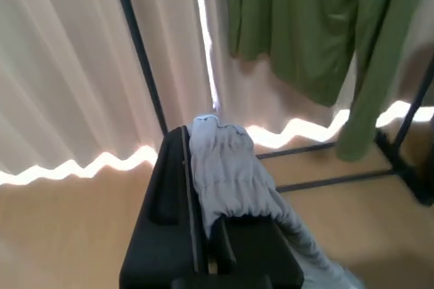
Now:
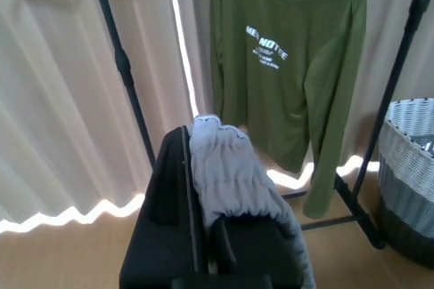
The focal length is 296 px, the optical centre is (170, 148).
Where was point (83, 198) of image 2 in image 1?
[82, 151]
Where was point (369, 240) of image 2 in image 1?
[414, 196]
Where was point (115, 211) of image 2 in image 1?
[117, 164]
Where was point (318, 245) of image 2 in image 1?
[349, 202]
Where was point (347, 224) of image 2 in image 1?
[385, 179]
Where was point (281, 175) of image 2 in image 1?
[305, 123]
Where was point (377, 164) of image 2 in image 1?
[430, 109]
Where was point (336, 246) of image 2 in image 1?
[371, 203]
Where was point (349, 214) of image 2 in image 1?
[389, 168]
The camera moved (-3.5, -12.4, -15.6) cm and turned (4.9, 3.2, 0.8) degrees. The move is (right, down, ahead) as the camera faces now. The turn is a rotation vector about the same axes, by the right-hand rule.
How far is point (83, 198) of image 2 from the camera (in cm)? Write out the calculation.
Match in image 1: (82, 151)
Lens distortion: small
With the camera's turn undone = (82, 151) rotated by (-4.9, -3.2, -0.8) degrees = (63, 178)
Disparity in x = 63 - 83 = -20 px
Pixels from centre = 63 - 170 = -107 px
Depth = (focal length · move right - pixels from centre · move ahead) / disparity = (296 · (-3.5) - (-107) · (-15.6)) / (-20) = (-1036 - 1669.2) / (-20) = -2705.2 / (-20) = 135.3 cm
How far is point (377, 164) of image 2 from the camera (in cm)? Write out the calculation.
Match in image 1: (430, 109)
Lens distortion: small
With the camera's turn undone = (430, 109) rotated by (-4.9, -3.2, -0.8) degrees = (400, 132)
Disparity in y = 132 - 164 = -32 px
Pixels from centre = 132 - 148 = -16 px
Depth = (focal length · move down - pixels from centre · move ahead) / disparity = (296 · (-12.4) - (-16) · (-15.6)) / (-32) = (-3670.4 - 249.6) / (-32) = -3920 / (-32) = 122.5 cm
